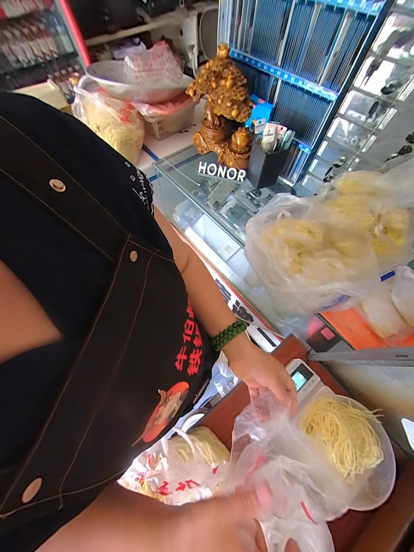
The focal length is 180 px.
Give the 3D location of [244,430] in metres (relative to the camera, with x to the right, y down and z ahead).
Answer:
(0.057, 0.236, 0.280)

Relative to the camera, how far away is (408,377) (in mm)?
287

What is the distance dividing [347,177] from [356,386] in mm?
500

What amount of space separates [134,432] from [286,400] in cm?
23.9

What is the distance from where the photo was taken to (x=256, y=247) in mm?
408

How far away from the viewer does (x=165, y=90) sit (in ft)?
2.17

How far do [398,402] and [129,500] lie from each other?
1.570 feet

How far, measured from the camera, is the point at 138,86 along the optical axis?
2.181 ft

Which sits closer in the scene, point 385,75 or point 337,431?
point 337,431

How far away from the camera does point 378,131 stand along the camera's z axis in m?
0.45

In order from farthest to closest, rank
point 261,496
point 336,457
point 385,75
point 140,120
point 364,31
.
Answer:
point 140,120 → point 385,75 → point 364,31 → point 336,457 → point 261,496

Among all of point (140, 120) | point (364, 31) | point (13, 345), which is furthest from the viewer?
point (140, 120)

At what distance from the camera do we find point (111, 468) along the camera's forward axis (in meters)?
0.19

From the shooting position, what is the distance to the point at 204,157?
84.4cm

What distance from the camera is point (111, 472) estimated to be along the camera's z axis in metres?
0.19

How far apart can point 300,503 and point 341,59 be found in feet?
2.67

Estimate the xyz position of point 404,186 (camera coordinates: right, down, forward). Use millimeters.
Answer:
(400, -181, 372)

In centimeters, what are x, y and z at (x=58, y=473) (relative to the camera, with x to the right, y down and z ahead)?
(-12.3, 16.3, 15.1)

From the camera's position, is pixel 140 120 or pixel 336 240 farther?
pixel 140 120

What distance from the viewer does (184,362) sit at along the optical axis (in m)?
0.26

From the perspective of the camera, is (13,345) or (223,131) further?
(223,131)

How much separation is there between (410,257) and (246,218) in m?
0.61

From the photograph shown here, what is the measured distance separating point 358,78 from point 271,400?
0.73 meters
